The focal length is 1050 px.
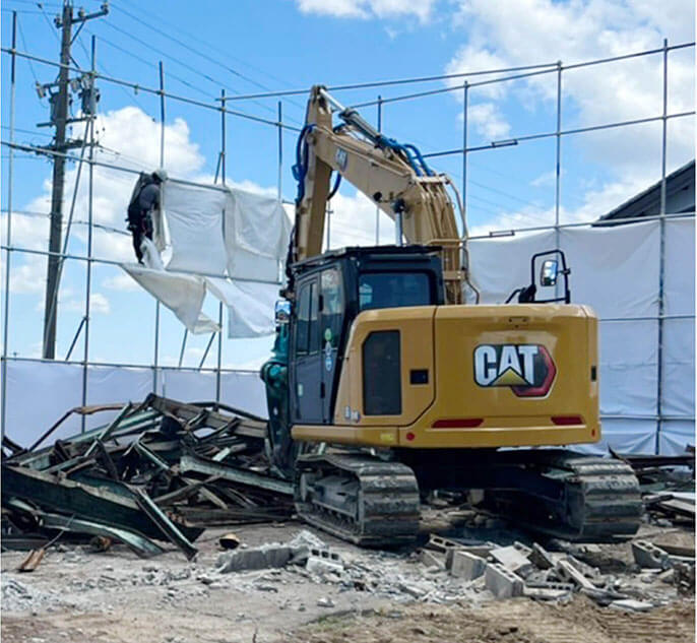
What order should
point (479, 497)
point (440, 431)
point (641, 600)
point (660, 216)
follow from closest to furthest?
point (641, 600) → point (440, 431) → point (479, 497) → point (660, 216)

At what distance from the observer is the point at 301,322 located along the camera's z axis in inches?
427

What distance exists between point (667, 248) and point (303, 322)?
8905 millimetres

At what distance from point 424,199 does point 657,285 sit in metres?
8.09

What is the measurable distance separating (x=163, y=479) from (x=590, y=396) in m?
4.83

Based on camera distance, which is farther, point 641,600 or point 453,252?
point 453,252

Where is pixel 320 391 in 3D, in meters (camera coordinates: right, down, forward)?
(-0.27, 0.69, 10.28)

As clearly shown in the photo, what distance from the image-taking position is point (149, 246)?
17281 millimetres

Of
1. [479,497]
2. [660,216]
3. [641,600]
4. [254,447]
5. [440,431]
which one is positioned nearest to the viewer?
[641,600]

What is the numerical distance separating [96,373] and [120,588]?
33.5ft

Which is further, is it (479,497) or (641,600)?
(479,497)

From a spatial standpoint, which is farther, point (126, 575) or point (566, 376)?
point (566, 376)

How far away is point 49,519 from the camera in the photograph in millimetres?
9023

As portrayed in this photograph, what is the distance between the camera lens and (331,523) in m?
9.90

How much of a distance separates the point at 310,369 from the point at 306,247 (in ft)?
8.15

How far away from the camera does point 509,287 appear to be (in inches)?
763

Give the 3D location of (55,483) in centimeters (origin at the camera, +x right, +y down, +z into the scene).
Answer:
(-251, 138, 898)

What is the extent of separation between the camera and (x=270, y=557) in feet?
26.2

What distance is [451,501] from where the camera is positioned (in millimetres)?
12250

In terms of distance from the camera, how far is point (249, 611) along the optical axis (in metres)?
6.70

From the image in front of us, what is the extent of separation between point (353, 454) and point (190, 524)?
5.56ft

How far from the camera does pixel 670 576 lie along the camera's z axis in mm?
8023

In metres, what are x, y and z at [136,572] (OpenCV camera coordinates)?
(-1.58, 1.87, 7.80)
